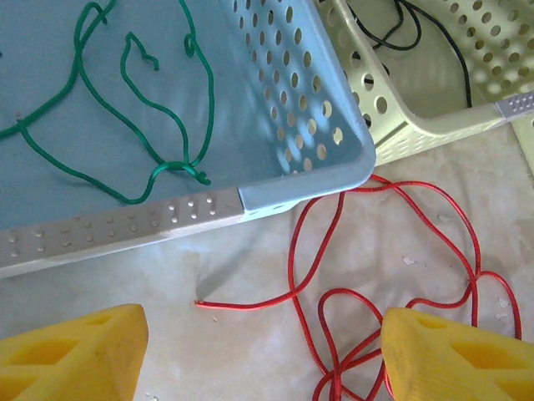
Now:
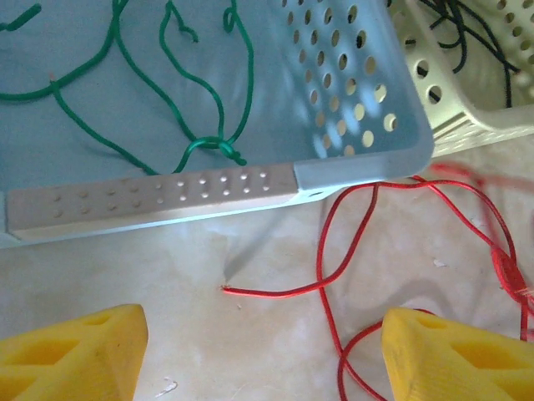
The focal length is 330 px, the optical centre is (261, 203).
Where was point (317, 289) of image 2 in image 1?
[290, 297]
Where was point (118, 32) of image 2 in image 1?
[82, 67]
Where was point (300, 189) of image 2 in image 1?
[246, 210]
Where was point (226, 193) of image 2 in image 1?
[174, 221]
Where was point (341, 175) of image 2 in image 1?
[287, 193]
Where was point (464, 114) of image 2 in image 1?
[407, 123]
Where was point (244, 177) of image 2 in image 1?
[190, 205]
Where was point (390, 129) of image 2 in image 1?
[338, 142]
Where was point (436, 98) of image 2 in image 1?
[382, 109]
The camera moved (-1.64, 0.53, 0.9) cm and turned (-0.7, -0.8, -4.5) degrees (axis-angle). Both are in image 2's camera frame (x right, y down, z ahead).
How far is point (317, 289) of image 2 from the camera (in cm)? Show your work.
Same point in image 1: (290, 297)
Lens distortion: small
With the camera's turn undone = (290, 297) rotated by (0.7, 0.8, 4.5) degrees = (287, 295)
Shift in x = 287 − 317 = -30 px
Pixels from centre = 287 − 261 = 26 px
Depth = (focal length × move right − pixels from centre × move ahead) / shift = (330 × (-1.64) − 26 × 0.9) / (-30) = (-541.2 − 23.4) / (-30) = -564.6 / (-30) = 18.8 cm
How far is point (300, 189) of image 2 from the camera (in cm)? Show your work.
Same point in image 1: (246, 210)
Lens distortion: small
With the camera's turn undone = (246, 210) rotated by (0.7, 0.8, 4.5) degrees = (250, 205)
Shift in x = 250 − 300 = -50 px
Pixels from centre = 250 − 261 = -11 px
Depth = (focal length × move right − pixels from centre × move ahead) / shift = (330 × (-1.64) − (-11) × 0.9) / (-50) = (-541.2 − (-9.9)) / (-50) = -531.3 / (-50) = 10.6 cm
